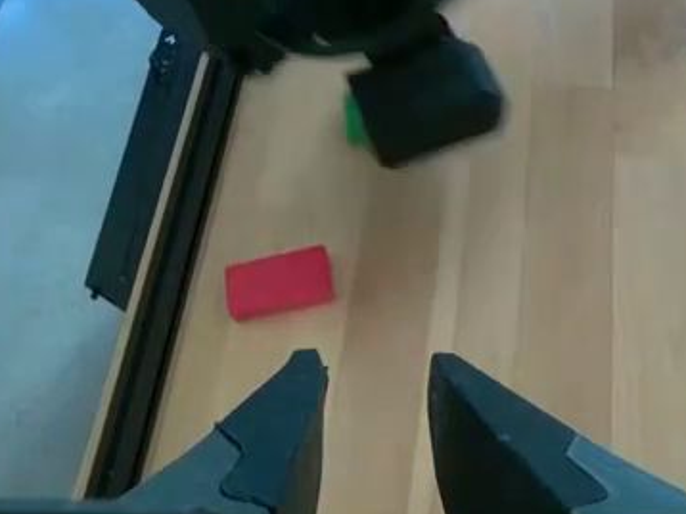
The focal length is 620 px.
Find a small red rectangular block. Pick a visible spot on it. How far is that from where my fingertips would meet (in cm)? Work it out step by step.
Where the fingertips would meet: pixel (379, 383), depth ≈ 11.0 cm
Small red rectangular block: pixel (284, 282), depth ≈ 35.6 cm
Forward = object depth - fingertip depth = 35.6 - 11.0 = 24.6 cm
Right of the fingertips ≈ -3.2 cm
Down from the fingertips ≈ -1.4 cm
Total distance = √(forward² + right² + down²) = √(24.6² + (-3.2)² + (-1.4)²) = 24.8 cm
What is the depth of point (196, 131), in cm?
41.1
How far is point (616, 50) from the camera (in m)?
0.389
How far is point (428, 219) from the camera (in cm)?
36.9
